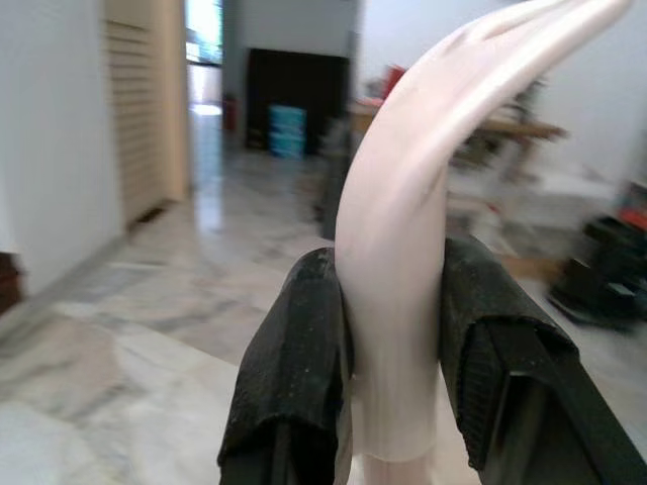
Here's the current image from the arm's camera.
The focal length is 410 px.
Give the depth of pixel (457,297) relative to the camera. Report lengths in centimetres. It's about 6.7 cm away.
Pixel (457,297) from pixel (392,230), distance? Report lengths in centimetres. I'd say 1.5 cm.
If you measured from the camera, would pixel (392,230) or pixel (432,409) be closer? I'd say pixel (392,230).
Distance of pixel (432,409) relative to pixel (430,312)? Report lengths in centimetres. Roughly 3.1 cm in a straight line.
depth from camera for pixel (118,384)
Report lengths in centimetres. Estimated at 102.0 cm.
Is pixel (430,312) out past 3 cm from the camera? yes
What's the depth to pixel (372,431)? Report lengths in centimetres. Its depth is about 9.4 cm.
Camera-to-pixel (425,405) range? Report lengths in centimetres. It's about 8.9 cm away.
